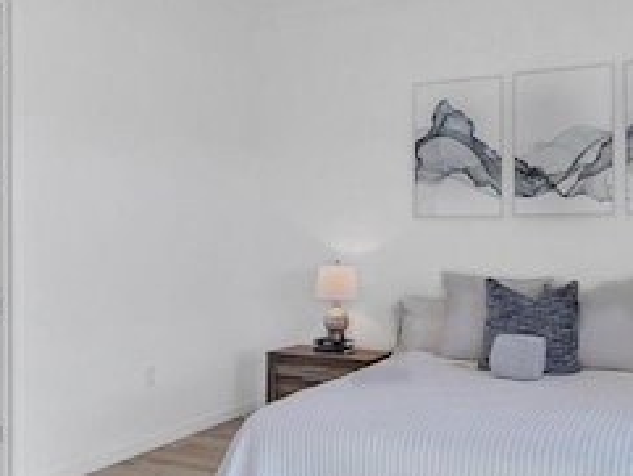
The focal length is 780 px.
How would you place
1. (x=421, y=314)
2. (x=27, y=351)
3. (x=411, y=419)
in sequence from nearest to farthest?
1. (x=411, y=419)
2. (x=27, y=351)
3. (x=421, y=314)

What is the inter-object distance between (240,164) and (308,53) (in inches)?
34.6

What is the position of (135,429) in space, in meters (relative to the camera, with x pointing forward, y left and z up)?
(4.39, 1.01, -1.07)

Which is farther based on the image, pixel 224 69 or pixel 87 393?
pixel 224 69

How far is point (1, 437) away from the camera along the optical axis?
365 cm

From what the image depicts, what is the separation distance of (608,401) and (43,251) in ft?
8.68

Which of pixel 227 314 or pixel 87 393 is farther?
pixel 227 314

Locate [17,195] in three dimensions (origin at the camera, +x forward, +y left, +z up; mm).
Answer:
(3673, 1378, 191)

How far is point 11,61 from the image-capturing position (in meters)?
3.66

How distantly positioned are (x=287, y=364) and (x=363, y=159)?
1432mm

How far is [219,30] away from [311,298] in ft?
6.10

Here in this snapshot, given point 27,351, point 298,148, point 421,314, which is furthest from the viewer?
point 298,148

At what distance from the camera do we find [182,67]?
15.7 feet

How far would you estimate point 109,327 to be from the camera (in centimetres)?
423

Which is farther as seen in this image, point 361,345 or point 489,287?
point 361,345

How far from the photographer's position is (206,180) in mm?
5011

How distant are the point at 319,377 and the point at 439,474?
197 centimetres

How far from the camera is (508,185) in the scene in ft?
15.2

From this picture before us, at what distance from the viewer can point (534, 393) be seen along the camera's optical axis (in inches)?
124

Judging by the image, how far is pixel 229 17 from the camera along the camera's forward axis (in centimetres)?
526

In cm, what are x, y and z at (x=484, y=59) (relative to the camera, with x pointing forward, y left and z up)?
(474, -103, 108)

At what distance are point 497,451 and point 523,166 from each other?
93.3 inches

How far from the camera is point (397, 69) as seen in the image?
16.5 ft
